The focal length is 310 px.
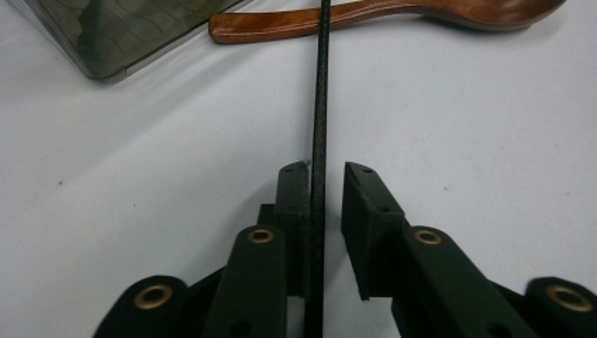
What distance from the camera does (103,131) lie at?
133mm

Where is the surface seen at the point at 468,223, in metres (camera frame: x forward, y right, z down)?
(0.119, 0.066, 0.021)

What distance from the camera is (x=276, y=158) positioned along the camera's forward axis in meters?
0.129

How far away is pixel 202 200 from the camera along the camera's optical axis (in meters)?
0.120

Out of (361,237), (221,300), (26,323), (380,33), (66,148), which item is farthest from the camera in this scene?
(380,33)

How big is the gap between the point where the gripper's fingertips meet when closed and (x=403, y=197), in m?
0.034

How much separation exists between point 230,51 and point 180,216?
3.41 inches

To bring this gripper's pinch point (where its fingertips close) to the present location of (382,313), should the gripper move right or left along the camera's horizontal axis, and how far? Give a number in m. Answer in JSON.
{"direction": "right", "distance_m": 0.019}

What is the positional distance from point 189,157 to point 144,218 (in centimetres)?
3.0

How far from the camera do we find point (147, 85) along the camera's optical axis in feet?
0.470

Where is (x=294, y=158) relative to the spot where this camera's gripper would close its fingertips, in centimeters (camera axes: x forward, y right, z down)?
(1.6, -1.1, -1.2)

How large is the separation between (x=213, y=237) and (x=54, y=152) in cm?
7.9

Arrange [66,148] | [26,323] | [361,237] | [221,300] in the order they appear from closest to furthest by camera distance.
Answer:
1. [221,300]
2. [361,237]
3. [26,323]
4. [66,148]

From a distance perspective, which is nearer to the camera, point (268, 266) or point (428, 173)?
point (268, 266)

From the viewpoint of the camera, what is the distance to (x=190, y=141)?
13.2cm

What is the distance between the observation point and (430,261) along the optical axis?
0.201 feet

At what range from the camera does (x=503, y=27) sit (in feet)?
0.510

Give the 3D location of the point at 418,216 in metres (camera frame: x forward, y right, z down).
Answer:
(0.119, 0.047, 0.018)

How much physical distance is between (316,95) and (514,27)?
0.370 ft

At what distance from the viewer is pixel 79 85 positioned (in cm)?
14.3

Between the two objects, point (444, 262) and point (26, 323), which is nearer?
point (444, 262)

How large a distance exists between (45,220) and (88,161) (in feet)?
0.088

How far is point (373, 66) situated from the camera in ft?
0.500

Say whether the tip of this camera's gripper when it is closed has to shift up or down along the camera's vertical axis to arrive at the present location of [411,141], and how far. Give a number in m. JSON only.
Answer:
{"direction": "up", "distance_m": 0.020}

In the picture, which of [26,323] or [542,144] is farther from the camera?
[542,144]

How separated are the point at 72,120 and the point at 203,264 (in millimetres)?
90

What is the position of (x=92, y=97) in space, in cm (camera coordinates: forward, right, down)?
(14.0, -9.5, -3.3)
